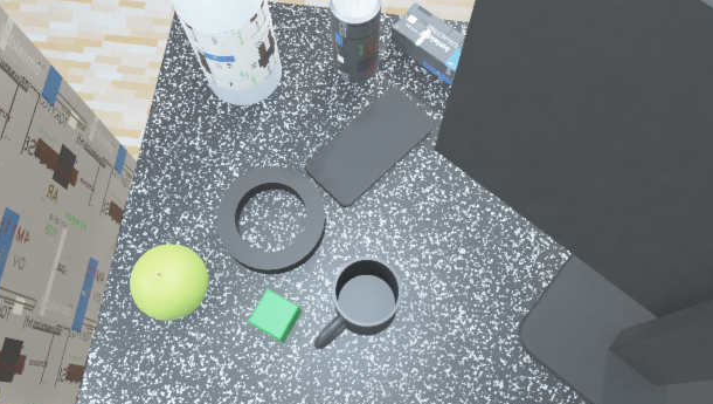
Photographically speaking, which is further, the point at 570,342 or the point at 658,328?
the point at 570,342

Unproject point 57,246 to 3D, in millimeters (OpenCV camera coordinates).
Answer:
(-529, 78, 1177)

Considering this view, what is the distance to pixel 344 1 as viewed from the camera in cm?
65.2

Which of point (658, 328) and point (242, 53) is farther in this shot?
point (242, 53)

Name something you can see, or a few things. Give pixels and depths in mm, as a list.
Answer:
- phone (369, 146): 740 mm
- mug (362, 299): 692 mm
- can (355, 29): 660 mm
- block (275, 315): 655 mm

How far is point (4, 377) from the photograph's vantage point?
105.8 cm

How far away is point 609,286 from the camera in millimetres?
689

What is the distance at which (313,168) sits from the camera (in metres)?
0.73

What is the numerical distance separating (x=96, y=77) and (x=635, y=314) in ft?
4.65

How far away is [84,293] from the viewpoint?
51.61 inches

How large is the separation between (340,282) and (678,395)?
0.35 meters

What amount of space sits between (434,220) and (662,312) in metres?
0.24

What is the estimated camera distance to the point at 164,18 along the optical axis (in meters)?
1.70

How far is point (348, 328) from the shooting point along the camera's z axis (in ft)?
2.20

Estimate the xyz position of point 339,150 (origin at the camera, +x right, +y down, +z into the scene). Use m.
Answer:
(-0.019, -0.058, 0.738)

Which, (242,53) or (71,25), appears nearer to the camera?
(242,53)

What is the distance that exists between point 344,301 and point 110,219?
2.828 feet

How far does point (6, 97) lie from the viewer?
3.161 feet
